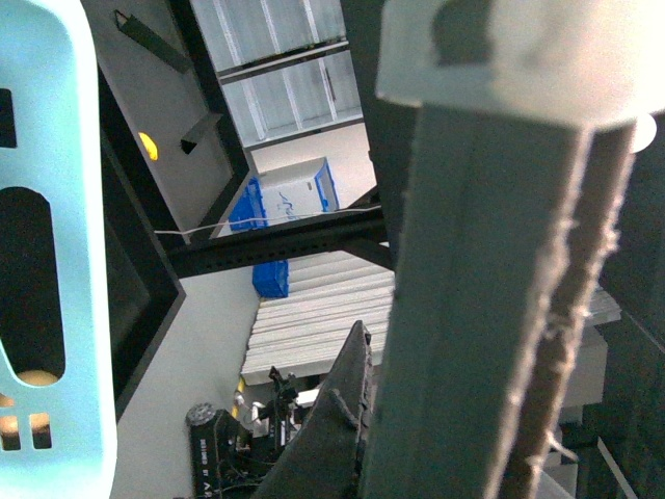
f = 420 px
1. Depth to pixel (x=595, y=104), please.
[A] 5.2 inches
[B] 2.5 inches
[B]
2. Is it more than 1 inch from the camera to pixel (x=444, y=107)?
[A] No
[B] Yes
[B]
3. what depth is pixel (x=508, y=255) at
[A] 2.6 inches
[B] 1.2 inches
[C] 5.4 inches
[A]
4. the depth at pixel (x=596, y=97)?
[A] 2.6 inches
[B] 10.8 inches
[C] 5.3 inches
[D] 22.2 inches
[A]
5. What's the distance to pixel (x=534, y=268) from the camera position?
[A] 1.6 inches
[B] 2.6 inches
[B]
